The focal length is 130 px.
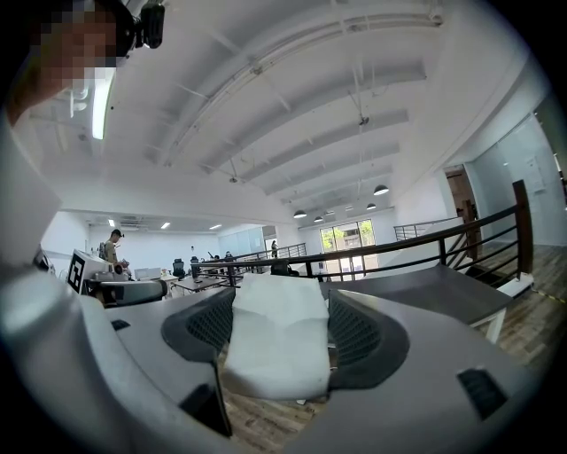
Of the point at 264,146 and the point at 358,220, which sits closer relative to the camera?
the point at 264,146

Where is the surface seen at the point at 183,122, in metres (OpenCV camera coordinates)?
(-1.717, -1.800, 1.676)

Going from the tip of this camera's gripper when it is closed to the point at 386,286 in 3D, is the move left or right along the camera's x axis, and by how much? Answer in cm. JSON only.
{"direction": "right", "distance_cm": 80.0}

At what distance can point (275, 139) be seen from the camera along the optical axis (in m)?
3.14

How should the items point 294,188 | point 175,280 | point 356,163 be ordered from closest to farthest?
point 175,280 < point 356,163 < point 294,188

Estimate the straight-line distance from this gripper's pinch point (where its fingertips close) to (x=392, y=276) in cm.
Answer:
138.8

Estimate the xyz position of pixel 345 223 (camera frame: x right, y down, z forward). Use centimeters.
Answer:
(329.3, -12.2, 660.4)

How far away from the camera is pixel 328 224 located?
680.0 centimetres

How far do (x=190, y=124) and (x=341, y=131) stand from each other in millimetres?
3528

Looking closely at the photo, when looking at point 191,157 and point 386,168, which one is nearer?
point 191,157

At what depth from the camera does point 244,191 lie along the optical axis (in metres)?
4.91

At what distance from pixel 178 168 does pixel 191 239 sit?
4.13m

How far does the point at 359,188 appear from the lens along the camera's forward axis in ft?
19.38

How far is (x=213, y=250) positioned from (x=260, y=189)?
3.90 metres

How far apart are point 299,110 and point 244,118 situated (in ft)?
3.65

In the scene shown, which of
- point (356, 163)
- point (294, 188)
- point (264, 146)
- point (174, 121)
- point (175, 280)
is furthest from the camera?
point (294, 188)

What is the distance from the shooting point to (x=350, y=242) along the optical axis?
644.4 centimetres

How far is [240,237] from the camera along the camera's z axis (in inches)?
246.41

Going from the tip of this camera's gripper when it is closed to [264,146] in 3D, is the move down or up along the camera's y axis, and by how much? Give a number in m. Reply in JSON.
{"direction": "up", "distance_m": 2.227}

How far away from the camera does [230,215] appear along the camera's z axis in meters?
4.22

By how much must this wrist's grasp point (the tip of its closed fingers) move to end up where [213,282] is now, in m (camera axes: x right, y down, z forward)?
(-1.101, 0.855, 1.838)

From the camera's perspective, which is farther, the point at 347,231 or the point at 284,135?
the point at 347,231

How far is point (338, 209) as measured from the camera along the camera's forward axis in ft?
22.80

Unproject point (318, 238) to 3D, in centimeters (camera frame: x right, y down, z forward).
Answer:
(186.7, 66.3, 683.7)

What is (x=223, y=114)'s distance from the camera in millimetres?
2031

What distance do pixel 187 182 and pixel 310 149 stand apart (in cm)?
355.8

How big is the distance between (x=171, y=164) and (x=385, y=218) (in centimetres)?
871.3
